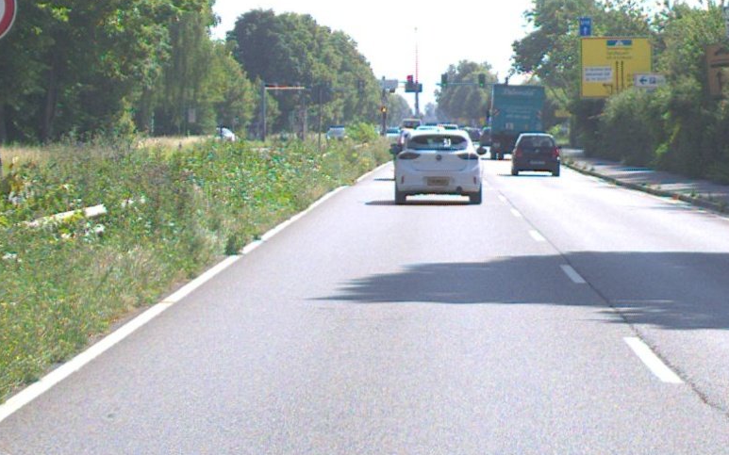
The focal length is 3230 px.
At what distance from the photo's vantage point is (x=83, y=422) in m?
16.8

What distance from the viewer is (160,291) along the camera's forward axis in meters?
26.2

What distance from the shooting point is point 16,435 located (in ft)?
52.9

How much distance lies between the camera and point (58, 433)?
1626cm

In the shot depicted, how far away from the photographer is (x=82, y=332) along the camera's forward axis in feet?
67.3

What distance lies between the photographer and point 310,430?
1638 centimetres

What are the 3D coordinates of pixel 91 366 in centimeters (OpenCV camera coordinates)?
(-172, 88, 2057)

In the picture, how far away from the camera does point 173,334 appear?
78.3 feet

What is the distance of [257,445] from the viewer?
1563 cm

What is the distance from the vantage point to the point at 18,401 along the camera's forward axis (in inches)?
652
